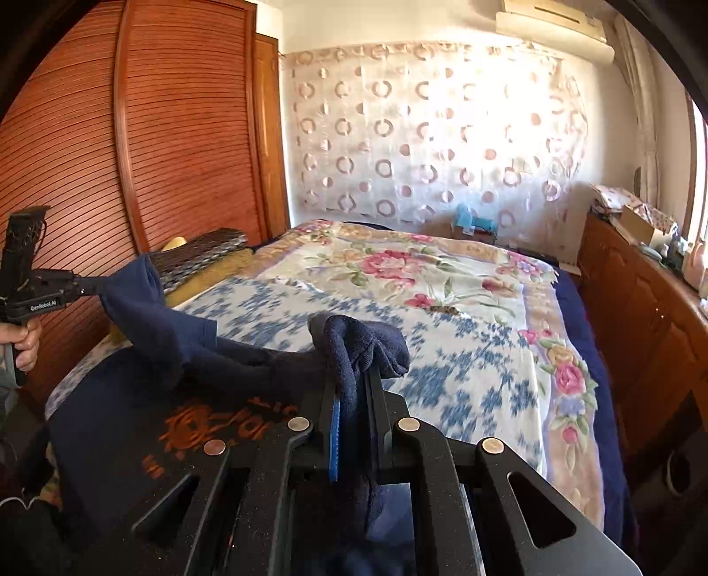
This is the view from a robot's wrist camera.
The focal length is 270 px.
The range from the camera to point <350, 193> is 202.9 cm.
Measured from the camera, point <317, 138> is 185.7 cm away.
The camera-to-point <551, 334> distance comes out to 71.0 cm.
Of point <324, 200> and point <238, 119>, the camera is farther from point <324, 200>.
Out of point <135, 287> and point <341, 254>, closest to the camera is point <135, 287>.
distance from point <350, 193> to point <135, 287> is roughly 202.6 cm
